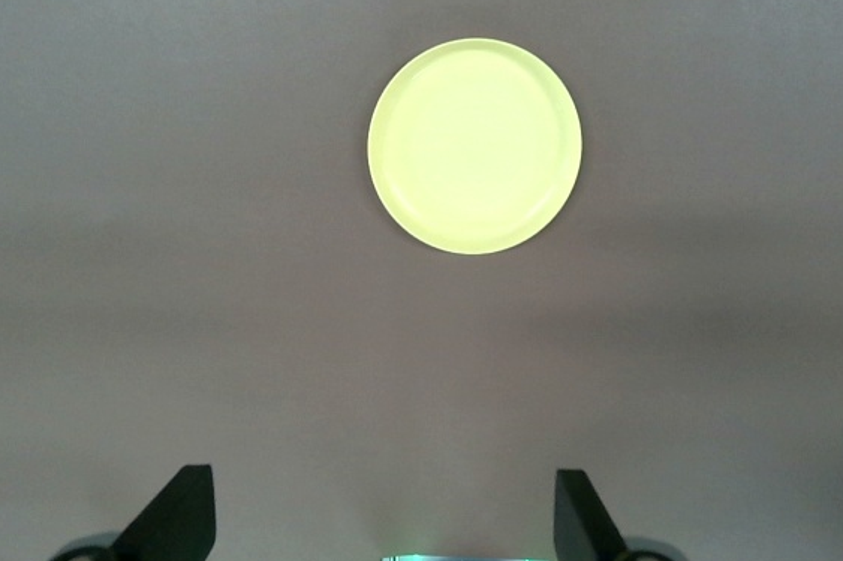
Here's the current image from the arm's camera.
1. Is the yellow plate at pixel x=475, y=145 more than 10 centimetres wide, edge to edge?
Yes
